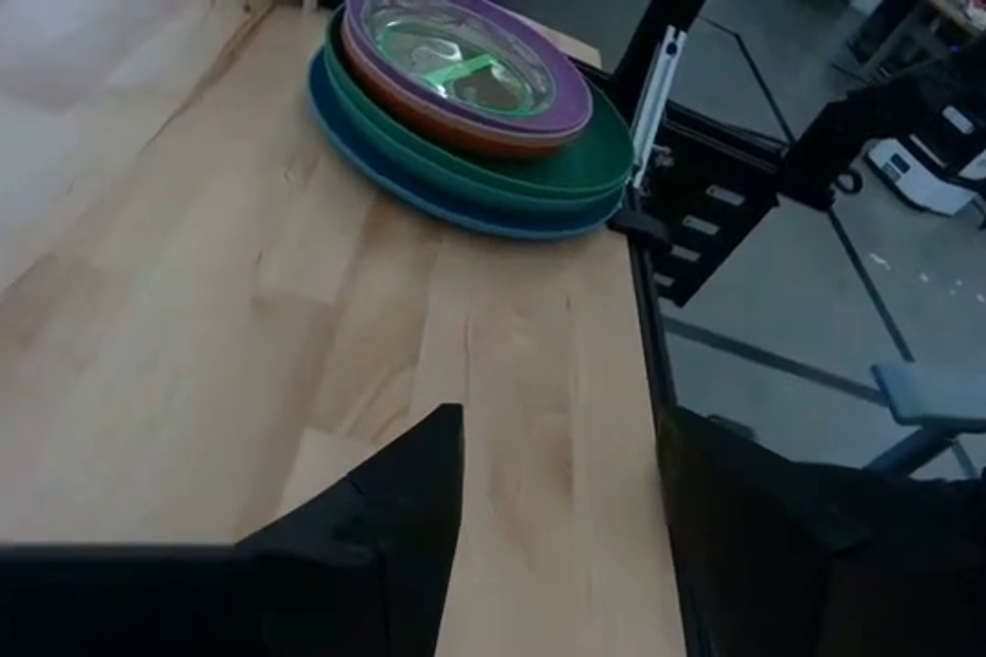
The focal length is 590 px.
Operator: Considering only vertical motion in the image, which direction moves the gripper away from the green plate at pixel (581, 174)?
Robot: down
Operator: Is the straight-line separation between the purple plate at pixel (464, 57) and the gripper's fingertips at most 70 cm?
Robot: yes
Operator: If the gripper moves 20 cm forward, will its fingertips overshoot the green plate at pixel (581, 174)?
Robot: no
